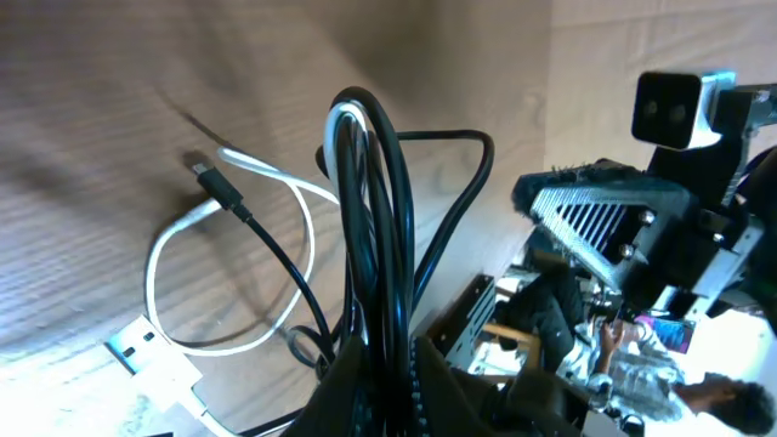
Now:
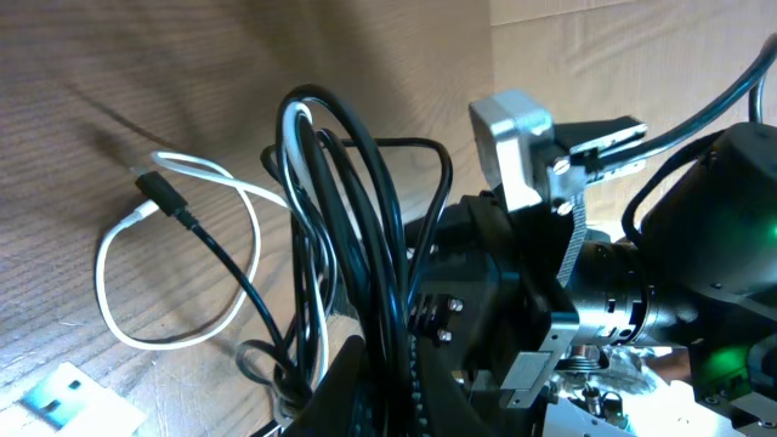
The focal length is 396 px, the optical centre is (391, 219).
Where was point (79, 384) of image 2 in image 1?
[152, 335]
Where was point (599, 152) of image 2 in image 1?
moved
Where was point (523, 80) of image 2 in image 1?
[579, 85]
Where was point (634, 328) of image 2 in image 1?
moved
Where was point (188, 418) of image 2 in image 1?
[239, 382]
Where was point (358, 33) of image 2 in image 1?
[428, 22]
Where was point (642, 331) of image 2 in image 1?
moved
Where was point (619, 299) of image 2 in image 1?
moved
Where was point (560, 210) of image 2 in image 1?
moved
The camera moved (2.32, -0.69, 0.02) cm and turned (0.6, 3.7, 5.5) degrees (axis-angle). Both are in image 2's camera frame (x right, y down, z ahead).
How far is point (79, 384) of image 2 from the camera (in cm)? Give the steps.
In image 1: (152, 335)
Lens distortion: small
Without the rotation = (152, 335) rotated by (-0.6, -3.7, -5.5) degrees = (128, 369)
Parallax in x = 128 - 79 = 49 px
Pixels from centre = 128 - 391 = -263 px
Depth = (focal length × move right - pixels from centre × move ahead) / parallax = (396 × 2.32 - (-263) × 0.02) / 49 = (918.72 - (-5.26)) / 49 = 923.98 / 49 = 18.9 cm
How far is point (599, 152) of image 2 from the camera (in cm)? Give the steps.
In image 1: it moved, so can't triangulate
Depth by eye ≈ 14.4 cm
